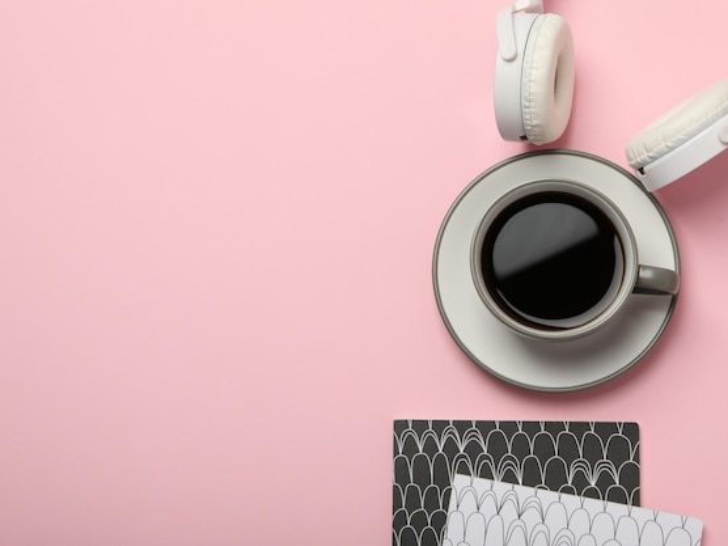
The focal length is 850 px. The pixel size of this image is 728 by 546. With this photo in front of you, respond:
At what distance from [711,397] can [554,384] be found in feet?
0.49

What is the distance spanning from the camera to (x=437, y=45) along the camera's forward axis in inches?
33.2

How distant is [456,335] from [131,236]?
0.38 meters

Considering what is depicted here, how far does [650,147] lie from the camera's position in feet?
2.31

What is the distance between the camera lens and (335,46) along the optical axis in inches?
34.4

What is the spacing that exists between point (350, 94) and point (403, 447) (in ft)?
1.18

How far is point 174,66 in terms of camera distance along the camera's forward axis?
91 centimetres

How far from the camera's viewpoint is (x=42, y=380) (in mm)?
952

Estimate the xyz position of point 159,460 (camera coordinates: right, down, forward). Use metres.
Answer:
(-0.22, 0.20, 0.92)

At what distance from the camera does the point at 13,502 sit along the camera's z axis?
966mm

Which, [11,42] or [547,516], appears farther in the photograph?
[11,42]

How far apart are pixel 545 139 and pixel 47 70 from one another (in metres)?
0.56

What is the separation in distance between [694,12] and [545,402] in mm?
391

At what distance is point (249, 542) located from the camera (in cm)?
90

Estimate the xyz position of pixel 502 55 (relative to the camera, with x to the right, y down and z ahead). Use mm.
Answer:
(115, -181, 706)

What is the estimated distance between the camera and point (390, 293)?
858 mm

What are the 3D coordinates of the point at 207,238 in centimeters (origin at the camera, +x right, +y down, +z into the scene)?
(-17, -4, 91)

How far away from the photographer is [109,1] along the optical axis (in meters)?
0.93

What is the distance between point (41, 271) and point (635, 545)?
2.24 feet

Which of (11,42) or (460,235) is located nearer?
(460,235)

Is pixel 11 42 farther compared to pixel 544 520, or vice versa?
pixel 11 42
